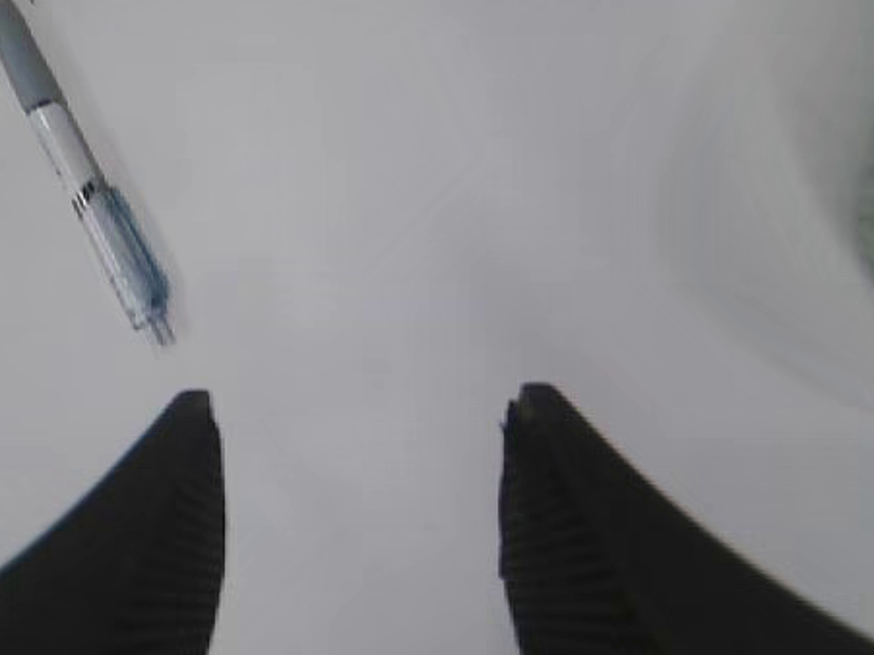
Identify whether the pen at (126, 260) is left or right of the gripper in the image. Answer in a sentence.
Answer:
The side of the gripper that the pen at (126, 260) is on is the left.
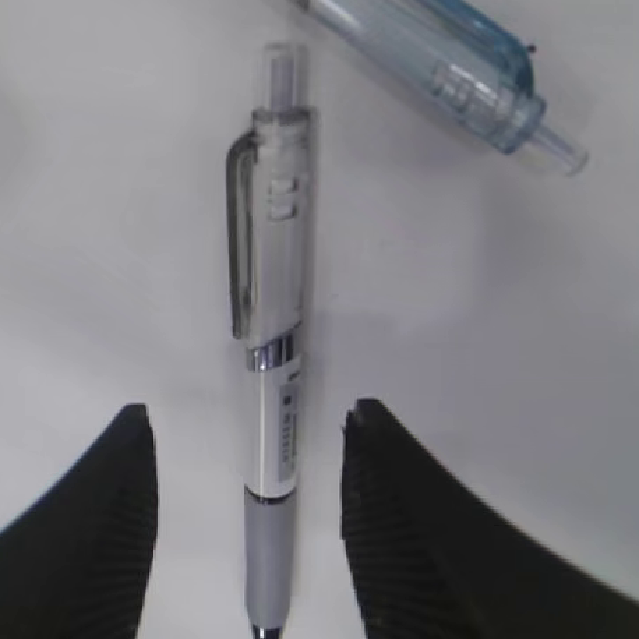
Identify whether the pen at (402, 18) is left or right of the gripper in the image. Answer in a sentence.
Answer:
The side of the gripper that the pen at (402, 18) is on is the right.
